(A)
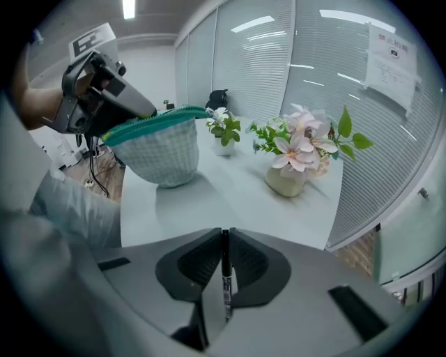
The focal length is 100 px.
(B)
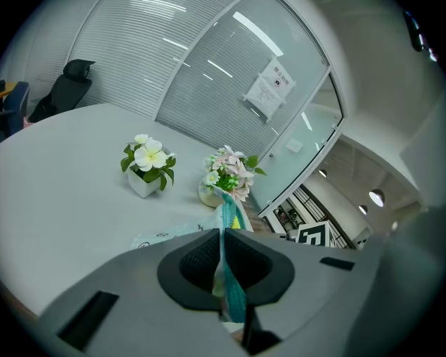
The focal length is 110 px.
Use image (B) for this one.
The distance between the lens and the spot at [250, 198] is 2.321 m.
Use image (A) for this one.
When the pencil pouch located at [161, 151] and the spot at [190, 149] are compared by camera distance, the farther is the spot at [190, 149].
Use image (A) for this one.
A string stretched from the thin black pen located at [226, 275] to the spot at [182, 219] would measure 0.121 m.
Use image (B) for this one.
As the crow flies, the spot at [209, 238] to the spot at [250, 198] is 2.350 m.
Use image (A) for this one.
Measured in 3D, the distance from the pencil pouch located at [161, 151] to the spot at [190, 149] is 0.049 m.
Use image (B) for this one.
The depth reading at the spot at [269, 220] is 1.922 m.
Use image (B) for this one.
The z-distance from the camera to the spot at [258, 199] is 2.148 m.
